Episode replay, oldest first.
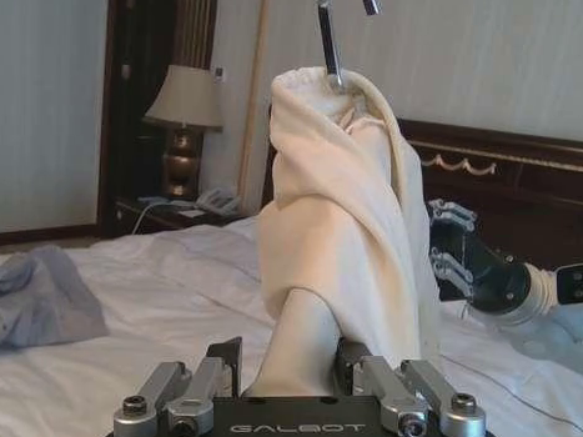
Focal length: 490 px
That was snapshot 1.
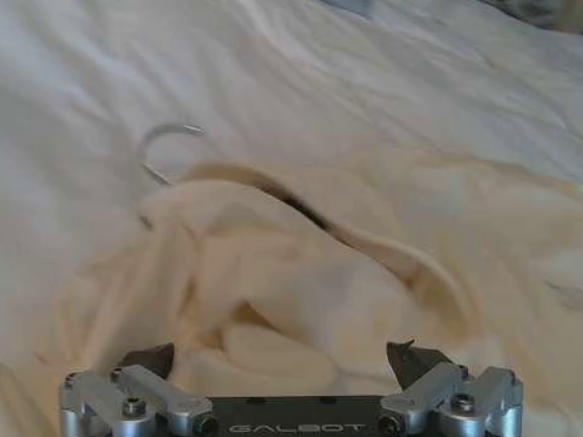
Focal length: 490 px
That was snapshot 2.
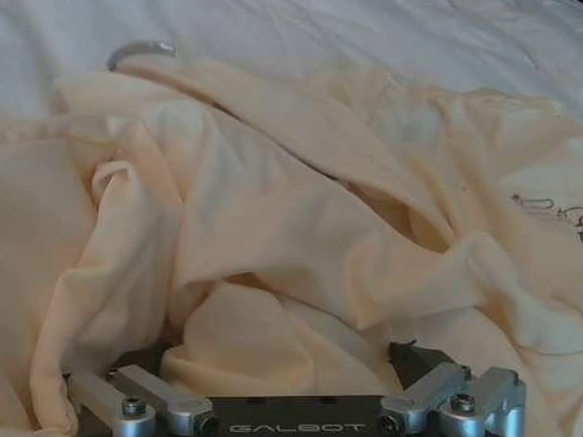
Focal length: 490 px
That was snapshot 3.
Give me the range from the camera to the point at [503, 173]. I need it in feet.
Roughly 1.2 ft
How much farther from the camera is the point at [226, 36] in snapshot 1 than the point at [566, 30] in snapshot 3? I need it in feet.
5.5 ft
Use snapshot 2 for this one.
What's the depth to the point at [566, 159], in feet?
Roughly 2.6 ft
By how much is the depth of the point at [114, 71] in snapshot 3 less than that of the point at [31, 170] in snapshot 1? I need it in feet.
9.9 ft
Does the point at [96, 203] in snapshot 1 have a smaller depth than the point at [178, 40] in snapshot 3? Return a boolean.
False
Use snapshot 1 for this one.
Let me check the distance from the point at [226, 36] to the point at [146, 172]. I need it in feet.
Roughly 4.9 ft
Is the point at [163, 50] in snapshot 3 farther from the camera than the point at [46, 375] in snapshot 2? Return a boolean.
True
